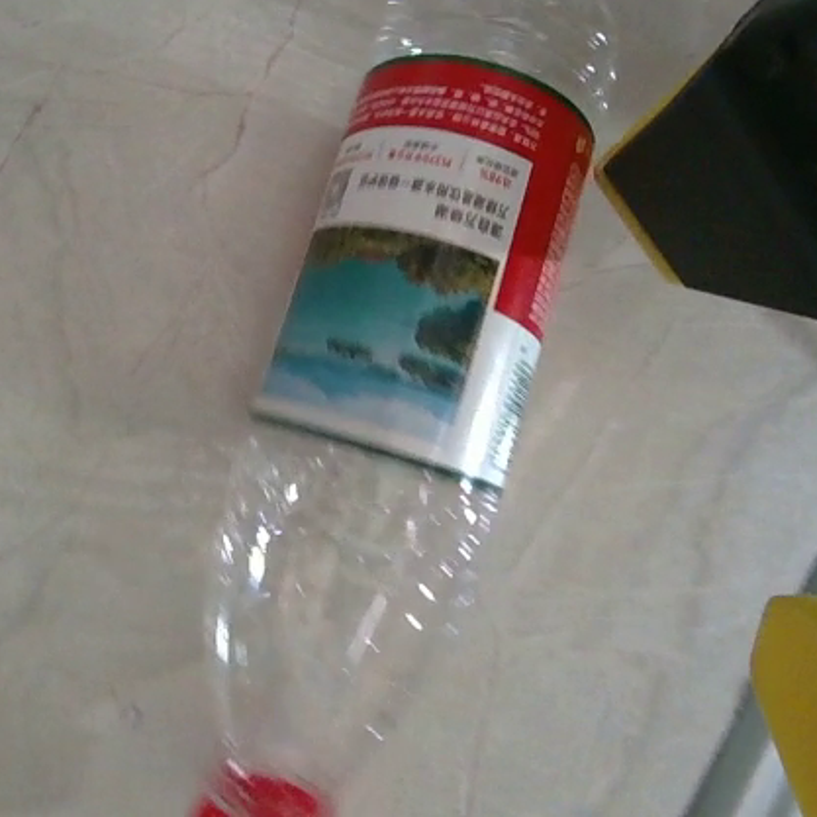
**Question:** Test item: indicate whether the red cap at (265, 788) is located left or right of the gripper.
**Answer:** left

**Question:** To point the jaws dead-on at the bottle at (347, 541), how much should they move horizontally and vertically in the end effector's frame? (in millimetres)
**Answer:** left by 4, down by 71

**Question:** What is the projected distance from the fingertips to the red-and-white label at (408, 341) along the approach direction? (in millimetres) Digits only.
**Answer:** 80

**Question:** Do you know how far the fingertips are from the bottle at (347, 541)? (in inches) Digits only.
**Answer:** 4.9

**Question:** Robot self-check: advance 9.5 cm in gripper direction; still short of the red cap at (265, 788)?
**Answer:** no

